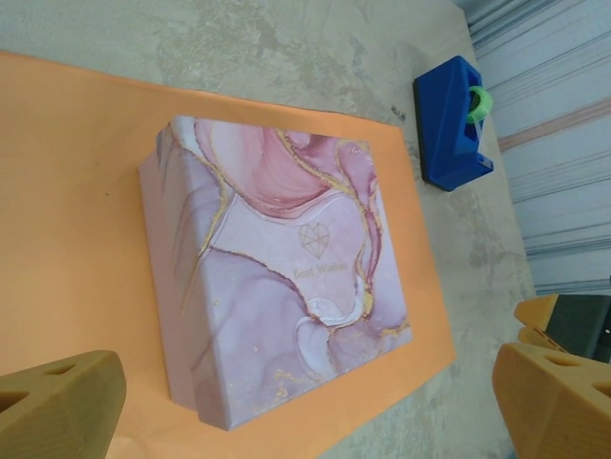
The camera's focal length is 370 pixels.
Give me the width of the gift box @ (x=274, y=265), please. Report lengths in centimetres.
Somewhere near 16 cm.
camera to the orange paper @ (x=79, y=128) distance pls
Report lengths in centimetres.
Roughly 21 cm.
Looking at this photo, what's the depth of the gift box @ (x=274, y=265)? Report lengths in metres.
The camera is 0.20 m from the gift box @ (x=274, y=265).
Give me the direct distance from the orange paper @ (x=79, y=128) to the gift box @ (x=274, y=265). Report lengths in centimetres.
About 14 cm apart.
